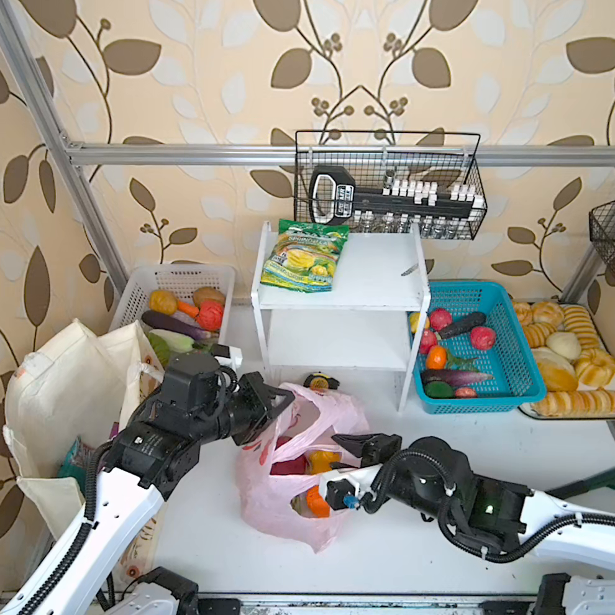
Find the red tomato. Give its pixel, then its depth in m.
(210, 314), 1.091 m
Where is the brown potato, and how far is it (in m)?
(160, 302), 1.139 m
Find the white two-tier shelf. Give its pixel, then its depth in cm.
(359, 326), 96.2 cm
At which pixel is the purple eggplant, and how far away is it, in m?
(155, 320), 1.136 m
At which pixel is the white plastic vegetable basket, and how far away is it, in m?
(132, 304), 1.115 m
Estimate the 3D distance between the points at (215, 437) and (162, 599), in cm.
24.1
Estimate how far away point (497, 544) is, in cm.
54.1
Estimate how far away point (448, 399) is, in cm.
99.4
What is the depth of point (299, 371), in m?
1.052
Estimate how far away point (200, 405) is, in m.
0.555
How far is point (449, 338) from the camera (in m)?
1.141
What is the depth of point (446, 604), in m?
0.781
